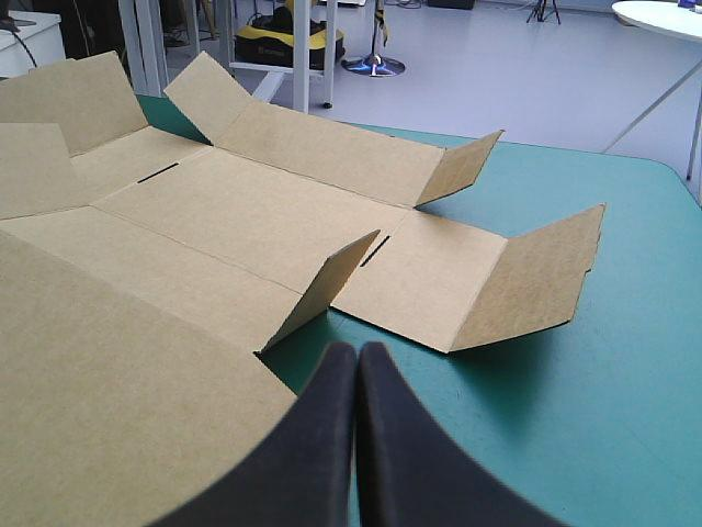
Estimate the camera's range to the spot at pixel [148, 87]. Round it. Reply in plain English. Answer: Close to 6 ft.
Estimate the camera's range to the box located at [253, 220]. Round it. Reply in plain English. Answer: Close to 2 ft.
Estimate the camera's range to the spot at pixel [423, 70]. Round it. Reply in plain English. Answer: Close to 10 ft.
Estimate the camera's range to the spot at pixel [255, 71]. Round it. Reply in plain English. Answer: Close to 9 ft.
